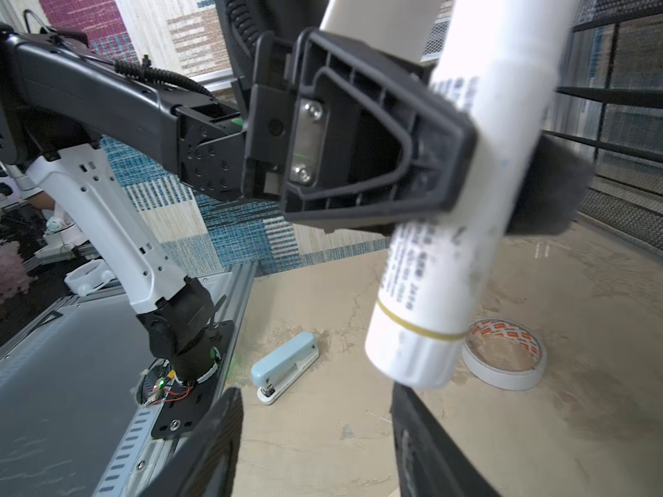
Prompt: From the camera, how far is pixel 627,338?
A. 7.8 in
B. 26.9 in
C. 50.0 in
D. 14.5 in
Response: D

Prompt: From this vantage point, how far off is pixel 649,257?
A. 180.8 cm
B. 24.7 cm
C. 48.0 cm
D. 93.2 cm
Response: C

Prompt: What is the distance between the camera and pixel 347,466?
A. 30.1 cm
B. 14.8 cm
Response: A

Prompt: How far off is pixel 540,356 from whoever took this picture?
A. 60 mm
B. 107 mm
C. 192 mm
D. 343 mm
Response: D

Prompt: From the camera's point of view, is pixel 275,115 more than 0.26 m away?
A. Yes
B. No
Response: B

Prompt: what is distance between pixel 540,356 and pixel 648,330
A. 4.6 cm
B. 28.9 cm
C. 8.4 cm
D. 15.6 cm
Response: D

